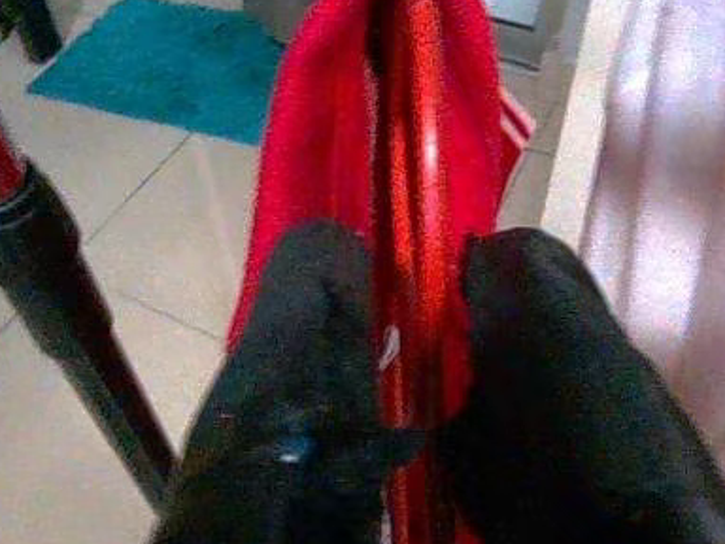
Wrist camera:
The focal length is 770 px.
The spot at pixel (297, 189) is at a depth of 11.2 centimeters.
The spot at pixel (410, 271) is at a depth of 10.2 centimeters.
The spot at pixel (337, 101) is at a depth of 11.3 centimeters.
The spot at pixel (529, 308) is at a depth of 7.5 centimeters.
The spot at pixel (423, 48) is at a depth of 10.5 centimeters.
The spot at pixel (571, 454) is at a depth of 6.2 centimeters.
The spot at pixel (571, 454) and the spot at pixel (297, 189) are 6.2 centimeters apart.
